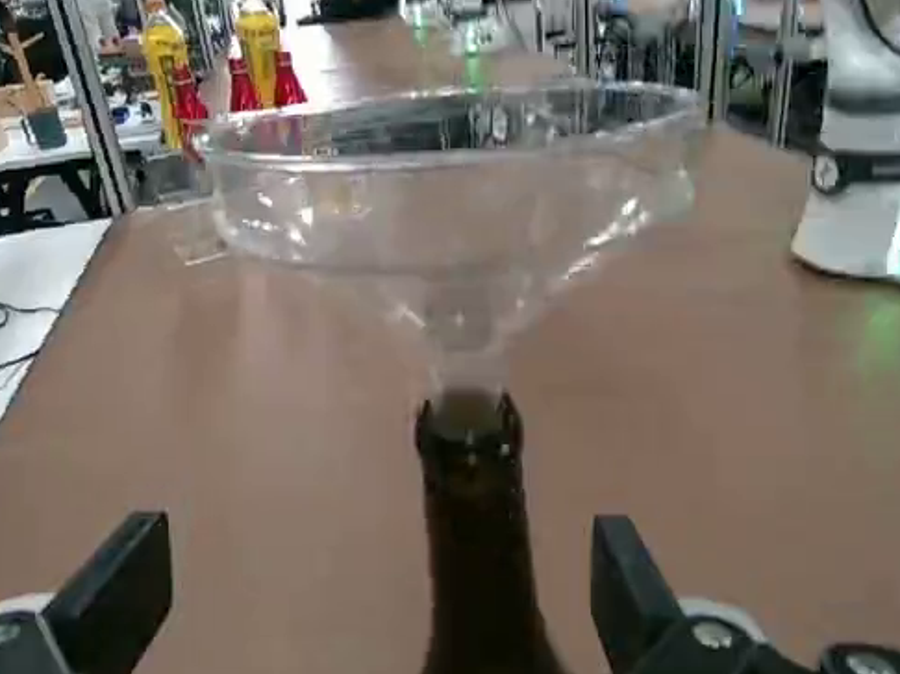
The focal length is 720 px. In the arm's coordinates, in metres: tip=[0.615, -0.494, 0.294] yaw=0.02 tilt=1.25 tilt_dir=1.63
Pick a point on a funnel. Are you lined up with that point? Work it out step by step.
Funnel: at (450, 200)
Spot straight below the gripper: below the image
Offset right in the image: about 0.022 m
Offset up in the image: about 0.019 m
Image right, in the arm's axes = (cos(yaw), sin(yaw)) = (cos(0.02), sin(0.02)) = (1.000, 0.020)
Image up, in the arm's axes = (-sin(yaw), cos(yaw)) = (-0.020, 1.000)
Move = offset right * image right + offset up * image up = 0.022 * (1.000, 0.020) + 0.019 * (-0.020, 1.000) = (0.022, 0.019) m
Target = tip + move = (0.615, -0.494) + (0.022, 0.019) = (0.637, -0.475) m
Distance to move = sqrt(0.022^2 + 0.019^2) = 0.029 m
Lined up (within 0.02 m)? 0.029 >= 0.02, so no
